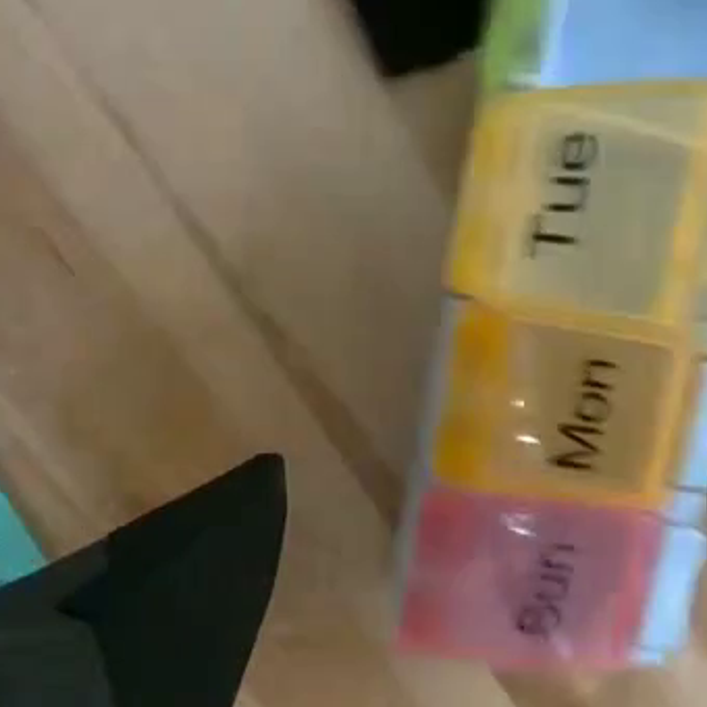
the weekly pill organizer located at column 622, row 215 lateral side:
right
